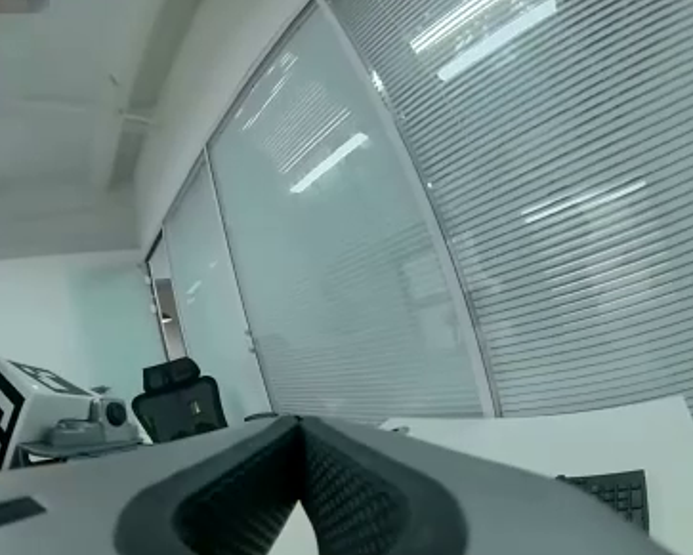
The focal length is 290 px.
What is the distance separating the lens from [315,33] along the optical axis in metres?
0.896

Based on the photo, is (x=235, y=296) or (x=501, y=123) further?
(x=235, y=296)

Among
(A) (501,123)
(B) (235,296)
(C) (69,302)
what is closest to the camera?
(A) (501,123)

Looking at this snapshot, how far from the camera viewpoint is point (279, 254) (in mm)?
1170

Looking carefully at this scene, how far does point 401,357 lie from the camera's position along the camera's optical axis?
870 millimetres

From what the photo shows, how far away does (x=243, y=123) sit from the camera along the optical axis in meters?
1.238

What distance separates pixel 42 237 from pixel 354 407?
11.046ft

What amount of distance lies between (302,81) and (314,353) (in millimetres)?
1076

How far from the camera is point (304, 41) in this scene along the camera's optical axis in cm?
93.5

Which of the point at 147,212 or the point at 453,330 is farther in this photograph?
the point at 147,212

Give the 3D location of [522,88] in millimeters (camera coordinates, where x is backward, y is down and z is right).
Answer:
(-557, -432, 422)

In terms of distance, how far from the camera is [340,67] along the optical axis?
86.0cm

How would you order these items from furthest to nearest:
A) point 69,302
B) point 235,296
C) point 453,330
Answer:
point 69,302
point 235,296
point 453,330

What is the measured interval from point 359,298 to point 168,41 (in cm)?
232.8

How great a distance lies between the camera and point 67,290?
6.783ft

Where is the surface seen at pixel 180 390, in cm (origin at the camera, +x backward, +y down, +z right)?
(-138.4, 63.8, -90.3)

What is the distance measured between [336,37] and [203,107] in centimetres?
102.9

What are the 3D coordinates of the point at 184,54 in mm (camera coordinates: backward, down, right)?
(-1563, -1641, -1141)

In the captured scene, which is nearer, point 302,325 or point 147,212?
point 302,325

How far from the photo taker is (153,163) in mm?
2092

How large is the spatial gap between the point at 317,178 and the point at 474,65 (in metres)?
0.605

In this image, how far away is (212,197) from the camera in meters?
1.480

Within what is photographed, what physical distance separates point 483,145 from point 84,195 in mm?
3681
